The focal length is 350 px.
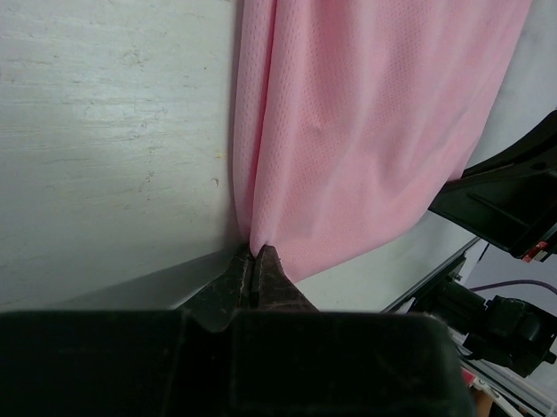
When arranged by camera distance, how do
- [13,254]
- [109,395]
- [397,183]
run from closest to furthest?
[109,395], [13,254], [397,183]

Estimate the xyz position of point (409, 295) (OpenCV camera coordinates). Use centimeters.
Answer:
(16.5, 11.1, 44.2)

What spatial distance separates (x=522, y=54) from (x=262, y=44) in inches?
12.16

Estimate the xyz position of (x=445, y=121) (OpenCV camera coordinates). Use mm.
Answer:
(97, -51, 204)

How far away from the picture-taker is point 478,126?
24.2 cm

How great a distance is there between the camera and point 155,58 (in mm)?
87

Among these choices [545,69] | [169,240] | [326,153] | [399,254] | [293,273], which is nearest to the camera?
[169,240]

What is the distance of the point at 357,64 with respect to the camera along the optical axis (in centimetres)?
12.5

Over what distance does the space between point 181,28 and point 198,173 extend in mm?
42

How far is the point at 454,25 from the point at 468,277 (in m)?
0.738

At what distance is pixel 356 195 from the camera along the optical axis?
17.7 centimetres

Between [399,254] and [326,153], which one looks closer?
[326,153]

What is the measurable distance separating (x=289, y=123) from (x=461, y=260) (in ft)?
1.832

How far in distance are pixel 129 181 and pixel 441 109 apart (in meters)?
0.173

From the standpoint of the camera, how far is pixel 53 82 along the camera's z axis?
0.242 feet

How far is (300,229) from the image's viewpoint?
0.508 feet

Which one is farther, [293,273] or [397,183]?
[397,183]

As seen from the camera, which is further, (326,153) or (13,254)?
(326,153)

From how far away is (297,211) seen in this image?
14.7 cm

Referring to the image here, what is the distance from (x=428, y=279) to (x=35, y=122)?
19.82 inches

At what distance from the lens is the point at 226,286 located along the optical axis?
97 millimetres

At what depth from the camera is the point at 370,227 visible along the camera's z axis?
0.654 ft

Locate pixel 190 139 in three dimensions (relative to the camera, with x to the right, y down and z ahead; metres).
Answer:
(-0.027, -0.021, 0.105)
